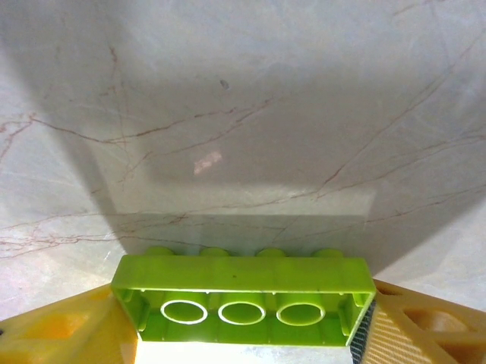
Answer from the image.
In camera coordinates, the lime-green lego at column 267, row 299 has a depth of 0.08m.
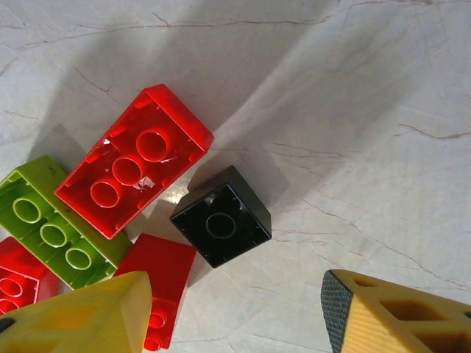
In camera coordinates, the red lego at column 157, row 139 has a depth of 0.11m.
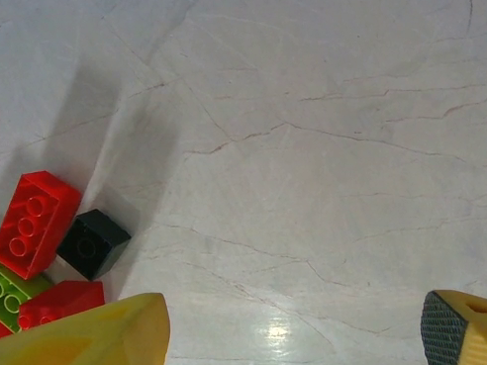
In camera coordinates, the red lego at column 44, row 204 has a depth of 0.25m.
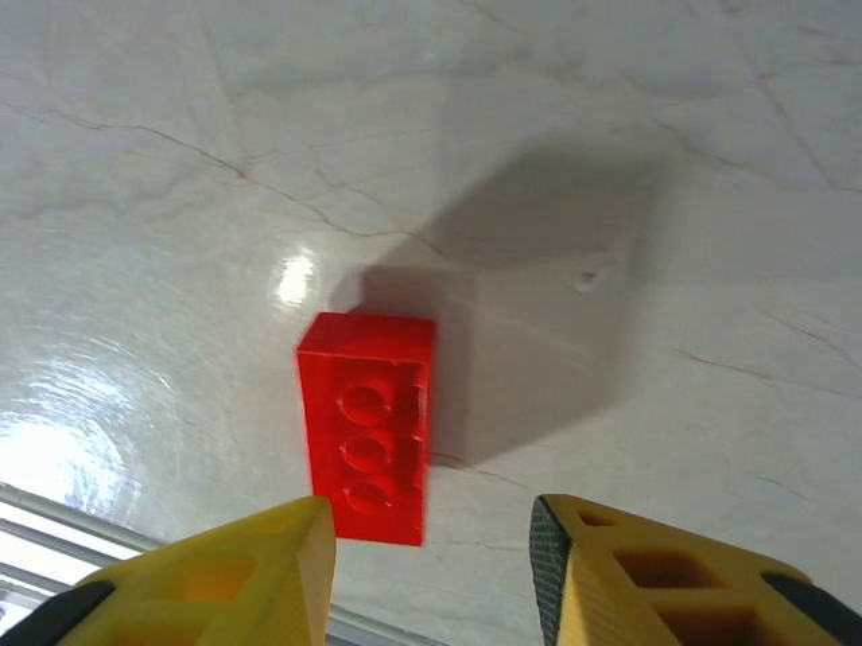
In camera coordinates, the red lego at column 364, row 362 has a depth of 0.12m.
